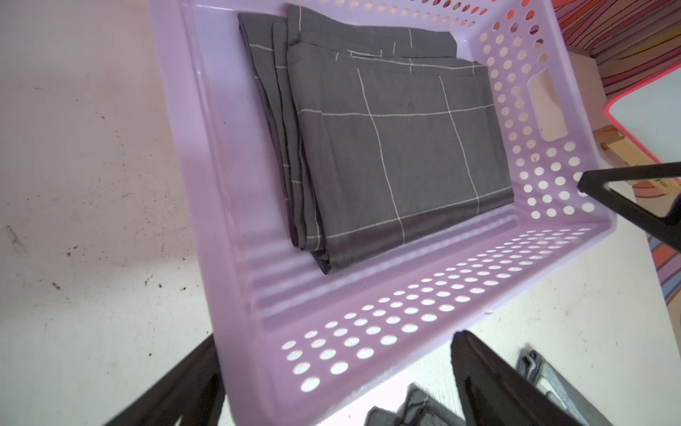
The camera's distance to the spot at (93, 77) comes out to 14.8 cm.
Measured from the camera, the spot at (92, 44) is 15.1 cm away.
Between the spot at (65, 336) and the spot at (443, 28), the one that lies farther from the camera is the spot at (443, 28).
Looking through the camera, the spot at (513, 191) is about 27.5 cm away.
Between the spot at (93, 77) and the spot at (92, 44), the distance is 2.1 cm.
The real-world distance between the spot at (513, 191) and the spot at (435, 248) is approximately 13.2 cm.
